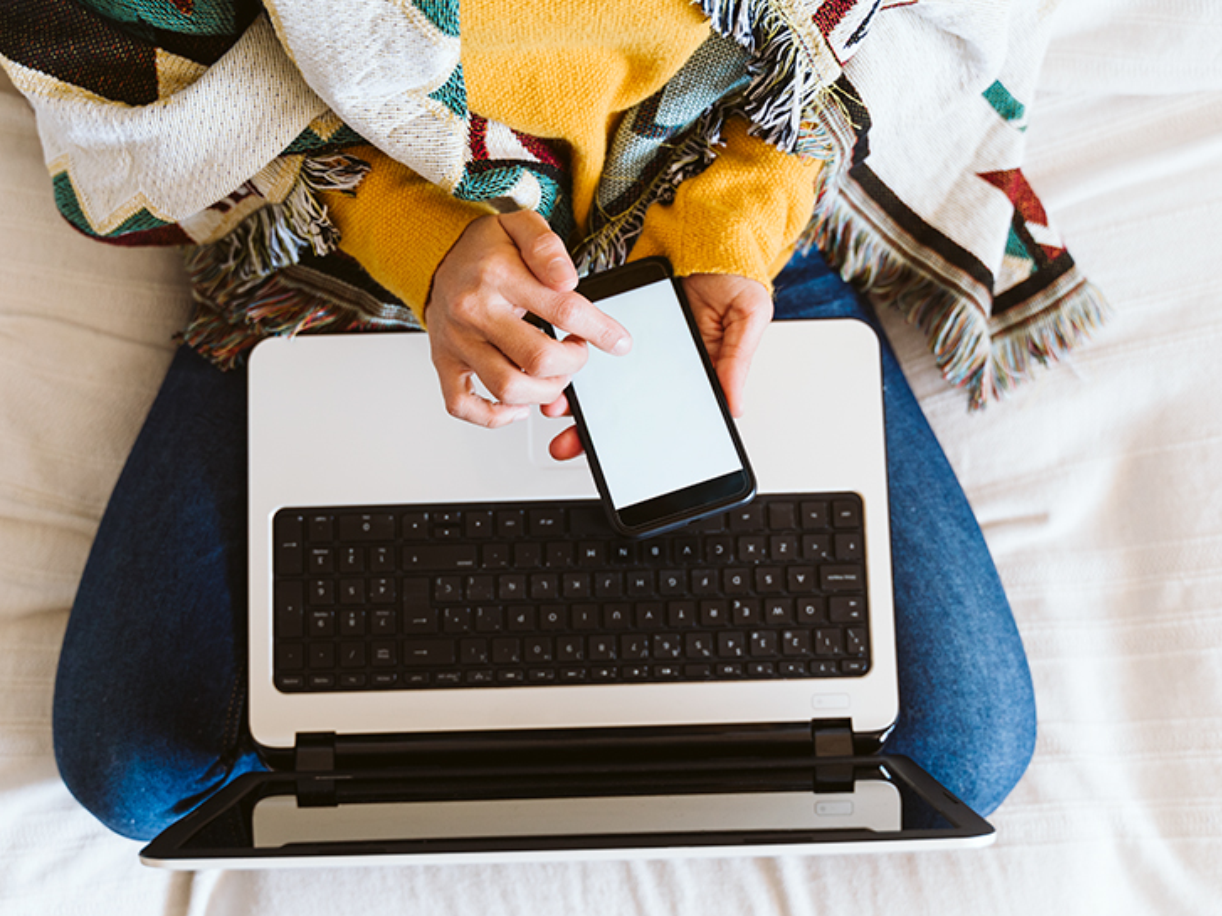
- distance camera the black keyboard located at (567, 595)
Options: 18.4 centimetres | 35.5 centimetres | 68.6 centimetres
- 68.6 centimetres
- What depth would a depth sensor at the camera report for the blue denim jeans located at (195, 604)?
Options: 20.4 centimetres | 74.0 centimetres | 38.8 centimetres
- 74.0 centimetres
- I'd like to know the distance between the laptop lid located at (570, 815) and the smartphone located at (654, 410).
Options: 21.1 centimetres | 12.0 centimetres
- 21.1 centimetres
- Could you estimate how far the laptop lid located at (570, 815) is from the camera?
Options: 100.7 centimetres | 62.6 centimetres | 260.3 centimetres | 161.9 centimetres
- 62.6 centimetres
- How far is the sweater sleeve located at (735, 212) from me, looking through this camera?
Options: 45.6 centimetres | 31.1 centimetres | 66.8 centimetres
- 66.8 centimetres
- Guess how far the smartphone located at (654, 410) is from the lens.
Options: 64.8 centimetres | 41.3 centimetres
- 64.8 centimetres
- I want to know how far the laptop located at (558, 629) is from the camera.
Options: 68.4 centimetres | 41.6 centimetres | 25.3 centimetres | 15.4 centimetres
- 68.4 centimetres
